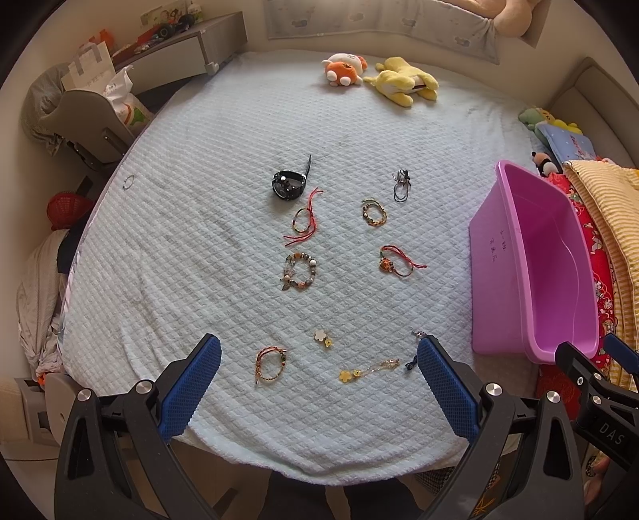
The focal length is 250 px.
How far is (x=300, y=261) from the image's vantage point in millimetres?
448

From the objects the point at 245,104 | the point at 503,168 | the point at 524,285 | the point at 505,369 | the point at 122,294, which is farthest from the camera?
the point at 245,104

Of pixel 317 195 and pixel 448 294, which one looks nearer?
pixel 448 294

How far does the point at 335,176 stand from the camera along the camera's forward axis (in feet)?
1.709

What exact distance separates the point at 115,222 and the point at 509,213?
870mm

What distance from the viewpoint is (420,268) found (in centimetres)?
44.4

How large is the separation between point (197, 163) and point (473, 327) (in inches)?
29.22

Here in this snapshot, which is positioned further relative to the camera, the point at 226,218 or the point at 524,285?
the point at 226,218

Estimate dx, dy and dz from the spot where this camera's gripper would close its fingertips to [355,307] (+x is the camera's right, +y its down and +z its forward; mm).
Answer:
(62, 34, 285)

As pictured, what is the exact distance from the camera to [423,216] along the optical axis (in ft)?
1.598

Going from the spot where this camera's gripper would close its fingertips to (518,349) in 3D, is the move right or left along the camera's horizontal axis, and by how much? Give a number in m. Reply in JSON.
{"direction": "right", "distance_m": 0.273}

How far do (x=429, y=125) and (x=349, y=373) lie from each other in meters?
0.720

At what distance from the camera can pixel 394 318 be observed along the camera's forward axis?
0.407 m

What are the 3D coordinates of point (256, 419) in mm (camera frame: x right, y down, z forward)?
(-105, 252, 342)

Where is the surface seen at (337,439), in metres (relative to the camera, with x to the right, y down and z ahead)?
(0.029, 0.280, 0.329)

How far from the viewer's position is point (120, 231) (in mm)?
475

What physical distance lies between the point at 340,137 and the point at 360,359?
0.523 meters

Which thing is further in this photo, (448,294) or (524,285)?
(448,294)

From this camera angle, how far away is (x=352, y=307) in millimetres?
415

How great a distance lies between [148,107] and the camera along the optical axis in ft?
2.386

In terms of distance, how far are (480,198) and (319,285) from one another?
47.0 centimetres

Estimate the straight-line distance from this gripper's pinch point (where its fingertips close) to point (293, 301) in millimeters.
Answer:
295

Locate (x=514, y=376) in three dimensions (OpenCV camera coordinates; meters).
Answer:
(0.407, 0.227, 0.353)

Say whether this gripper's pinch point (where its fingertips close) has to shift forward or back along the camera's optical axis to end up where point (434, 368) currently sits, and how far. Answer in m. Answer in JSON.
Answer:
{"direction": "back", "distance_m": 0.034}

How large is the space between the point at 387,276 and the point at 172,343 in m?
0.421

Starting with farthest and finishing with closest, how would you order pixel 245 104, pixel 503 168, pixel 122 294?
pixel 245 104, pixel 122 294, pixel 503 168

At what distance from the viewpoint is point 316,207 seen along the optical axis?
48.8 cm
